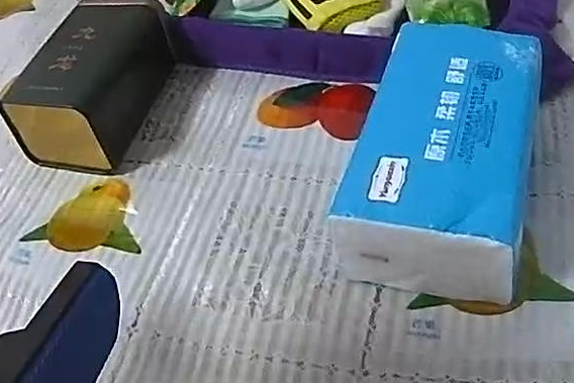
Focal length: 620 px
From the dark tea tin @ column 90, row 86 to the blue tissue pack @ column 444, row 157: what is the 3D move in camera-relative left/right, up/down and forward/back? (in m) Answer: right by 0.209 meters, down by 0.036 meters, back by 0.073 meters
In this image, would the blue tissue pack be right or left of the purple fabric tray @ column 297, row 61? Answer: right
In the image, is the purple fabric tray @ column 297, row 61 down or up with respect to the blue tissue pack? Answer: up
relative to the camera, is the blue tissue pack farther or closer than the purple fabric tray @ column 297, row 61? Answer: closer
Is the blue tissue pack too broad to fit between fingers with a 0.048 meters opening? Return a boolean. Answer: true
